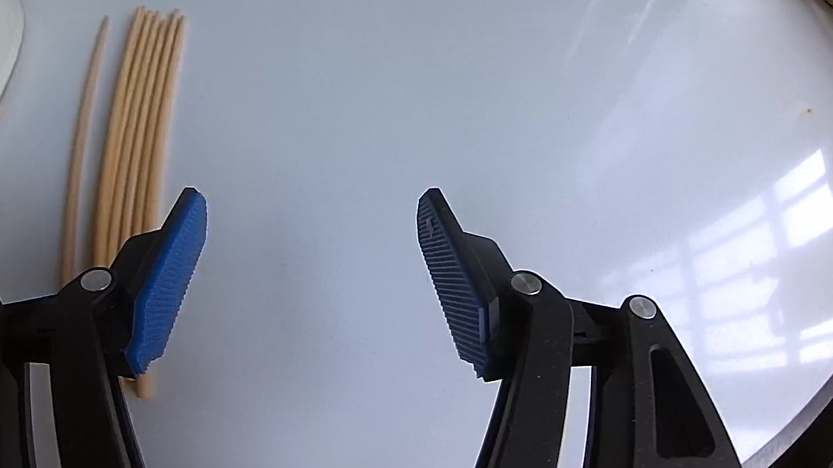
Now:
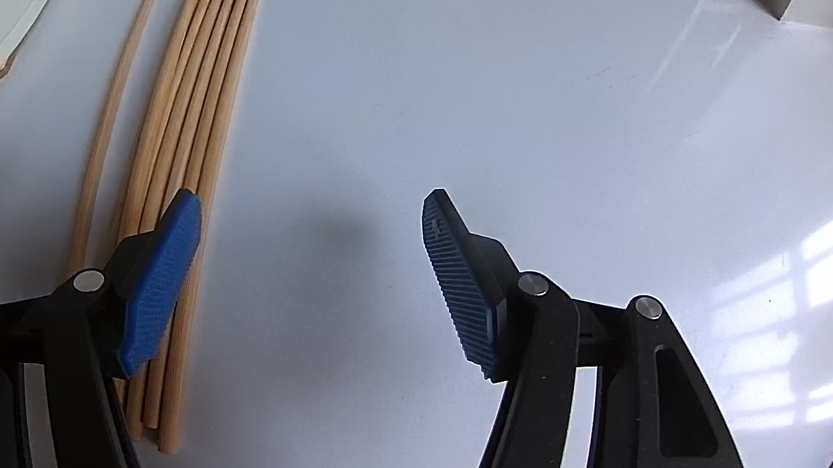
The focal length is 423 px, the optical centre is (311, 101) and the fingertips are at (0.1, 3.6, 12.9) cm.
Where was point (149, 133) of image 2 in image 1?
[108, 166]
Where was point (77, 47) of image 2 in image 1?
[47, 95]
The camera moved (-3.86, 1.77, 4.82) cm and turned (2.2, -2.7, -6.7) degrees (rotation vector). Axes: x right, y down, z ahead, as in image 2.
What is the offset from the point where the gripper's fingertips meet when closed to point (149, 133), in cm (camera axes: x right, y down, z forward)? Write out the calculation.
Match in image 1: (108, 166)
Lens distortion: too large to triangulate
Depth ≈ 17.2 cm
Right of the camera ≈ -6.9 cm
Down from the camera ≈ 1.4 cm
From the fingertips = (right, down, depth) − fingertips = (-6.9, 1.4, 17.2) − (0.1, 3.6, 12.9) = (-7.0, -2.2, 4.3) cm
Is that point where the fingertips would close? no
